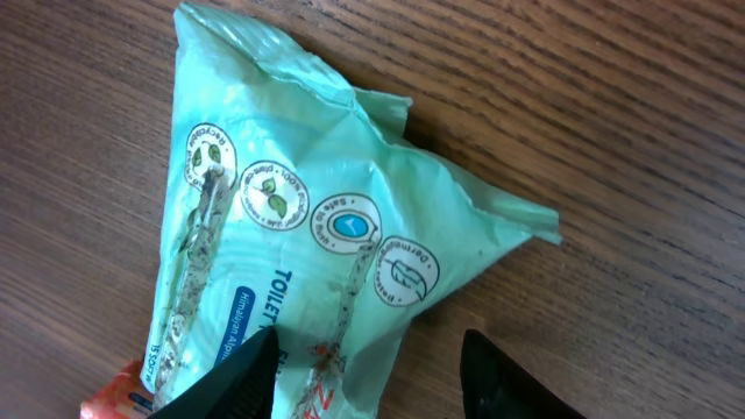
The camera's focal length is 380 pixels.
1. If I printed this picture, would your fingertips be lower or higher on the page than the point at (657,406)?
The fingertips are higher in the picture.
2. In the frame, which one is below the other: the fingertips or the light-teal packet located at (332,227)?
In the frame, the fingertips are below the light-teal packet located at (332,227).
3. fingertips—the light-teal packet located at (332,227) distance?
Measured from the fingertips, the light-teal packet located at (332,227) is 1.4 in away.
